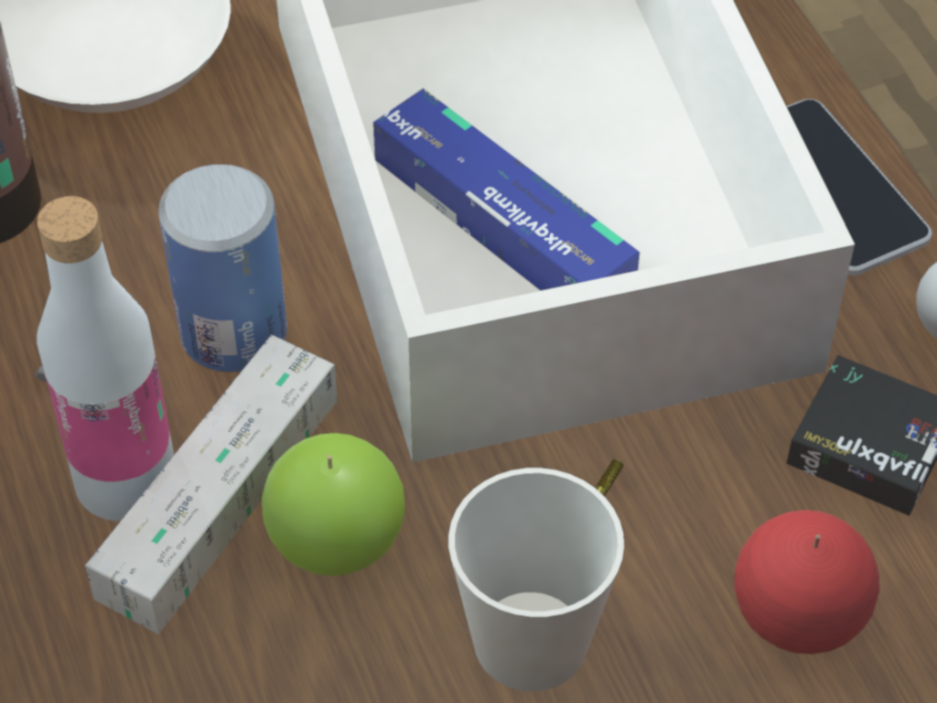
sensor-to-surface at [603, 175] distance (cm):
138
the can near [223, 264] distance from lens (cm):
120
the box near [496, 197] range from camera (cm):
131
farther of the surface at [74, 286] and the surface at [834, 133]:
surface at [834, 133]
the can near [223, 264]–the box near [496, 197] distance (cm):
20
